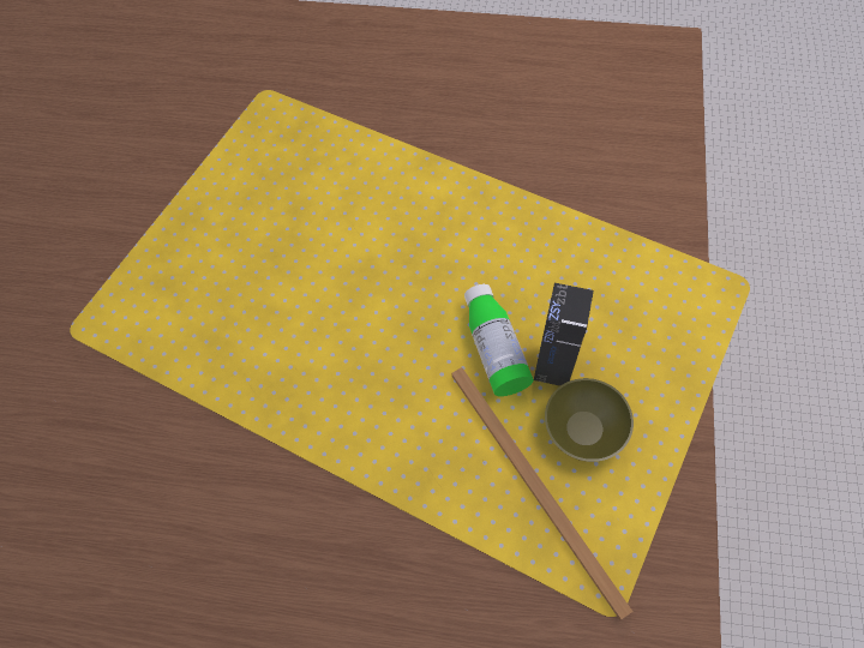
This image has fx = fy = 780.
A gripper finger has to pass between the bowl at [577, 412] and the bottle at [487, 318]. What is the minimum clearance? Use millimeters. 25 mm
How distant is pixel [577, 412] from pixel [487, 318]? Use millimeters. 134 mm
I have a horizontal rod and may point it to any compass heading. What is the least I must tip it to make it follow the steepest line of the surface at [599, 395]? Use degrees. 50°
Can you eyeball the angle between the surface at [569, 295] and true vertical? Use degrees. 90°
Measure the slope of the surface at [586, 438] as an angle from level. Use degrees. 2°
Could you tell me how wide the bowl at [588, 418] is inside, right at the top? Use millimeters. 82 mm
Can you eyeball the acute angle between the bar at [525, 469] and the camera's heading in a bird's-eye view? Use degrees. 28°
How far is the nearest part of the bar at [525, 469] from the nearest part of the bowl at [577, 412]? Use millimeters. 33 mm
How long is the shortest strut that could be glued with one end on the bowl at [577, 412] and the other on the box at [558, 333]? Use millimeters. 4 mm
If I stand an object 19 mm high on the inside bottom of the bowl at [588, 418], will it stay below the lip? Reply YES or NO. YES
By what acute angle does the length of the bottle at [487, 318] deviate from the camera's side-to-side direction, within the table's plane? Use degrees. 73°
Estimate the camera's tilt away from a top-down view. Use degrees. 27°
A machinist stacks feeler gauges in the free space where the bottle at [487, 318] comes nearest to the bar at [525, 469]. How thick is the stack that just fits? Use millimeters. 12 mm
